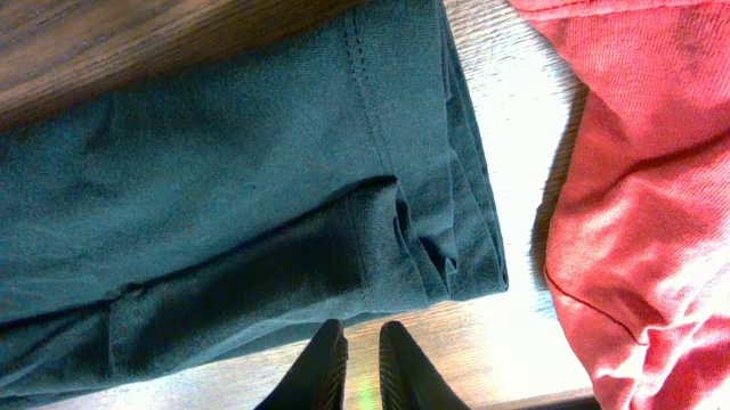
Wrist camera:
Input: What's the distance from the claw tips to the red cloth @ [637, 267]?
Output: The red cloth @ [637, 267] sits 4.7 inches from the gripper's fingertips.
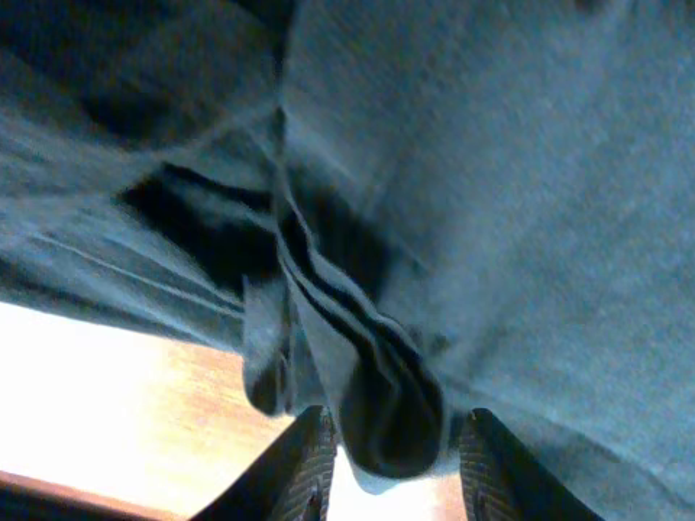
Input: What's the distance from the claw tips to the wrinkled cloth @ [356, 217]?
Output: The wrinkled cloth @ [356, 217] sits 2.1 inches from the gripper's fingertips.
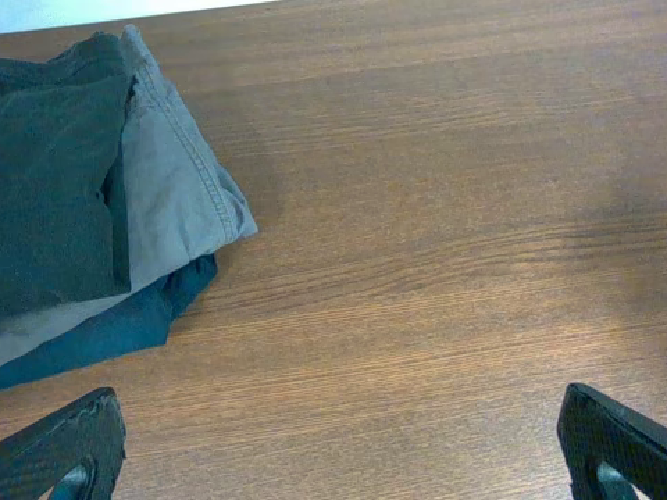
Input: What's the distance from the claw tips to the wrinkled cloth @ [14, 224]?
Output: The wrinkled cloth @ [14, 224] sits 11.5 inches from the gripper's fingertips.
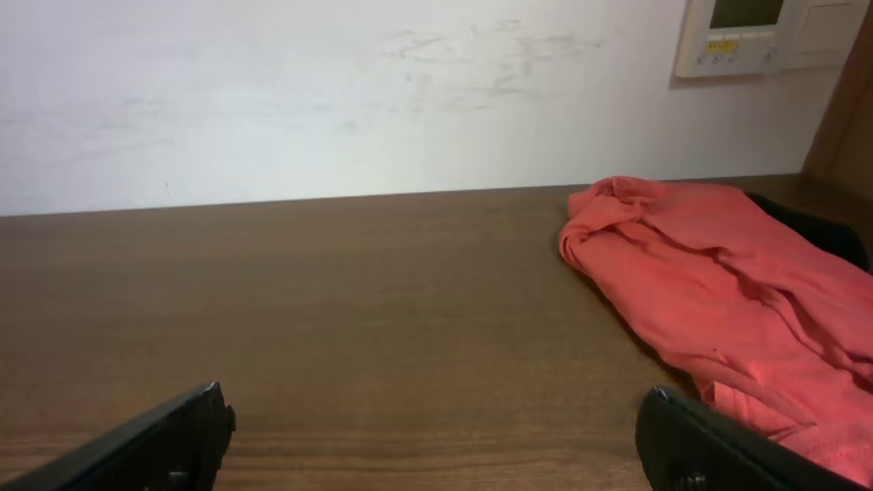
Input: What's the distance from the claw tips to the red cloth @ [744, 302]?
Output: The red cloth @ [744, 302] sits 14.9 inches from the gripper's fingertips.
